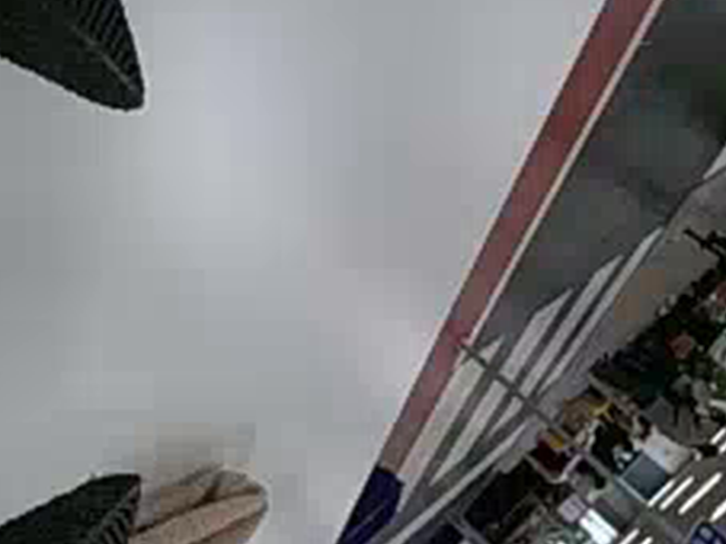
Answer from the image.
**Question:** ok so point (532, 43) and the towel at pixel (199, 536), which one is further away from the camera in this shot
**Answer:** The towel at pixel (199, 536)

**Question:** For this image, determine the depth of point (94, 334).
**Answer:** 32.8 cm

